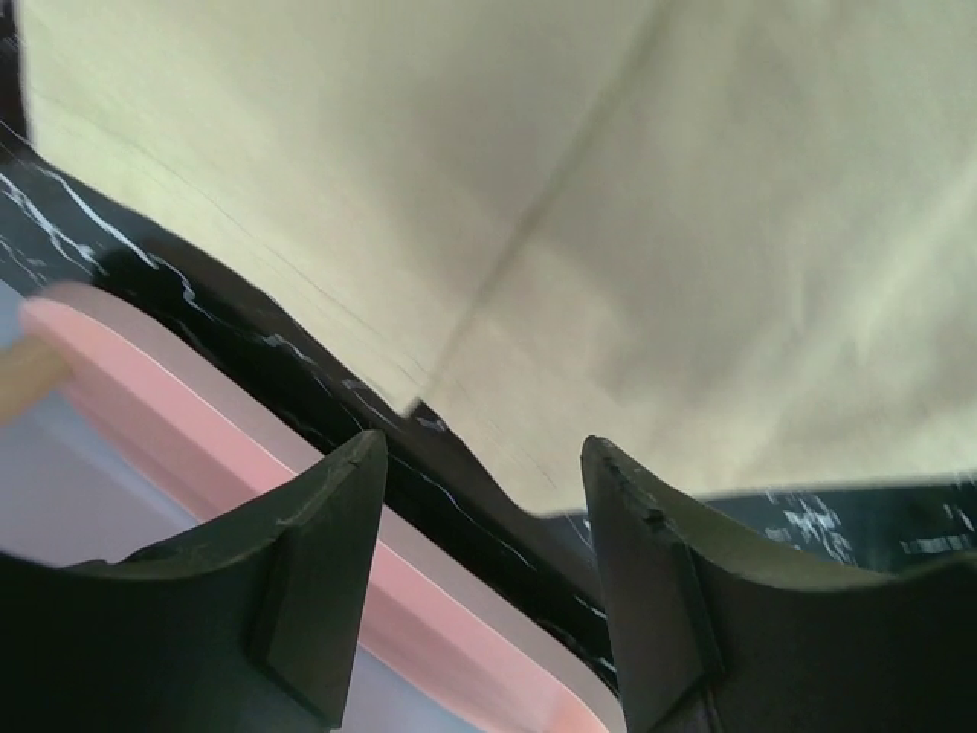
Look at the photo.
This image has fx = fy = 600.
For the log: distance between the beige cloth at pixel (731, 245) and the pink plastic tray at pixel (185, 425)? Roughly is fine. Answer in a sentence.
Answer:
The straight-line distance between the beige cloth at pixel (731, 245) and the pink plastic tray at pixel (185, 425) is 10 inches.
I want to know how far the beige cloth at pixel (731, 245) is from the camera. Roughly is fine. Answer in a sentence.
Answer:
The distance between the lens and the beige cloth at pixel (731, 245) is 5 inches.
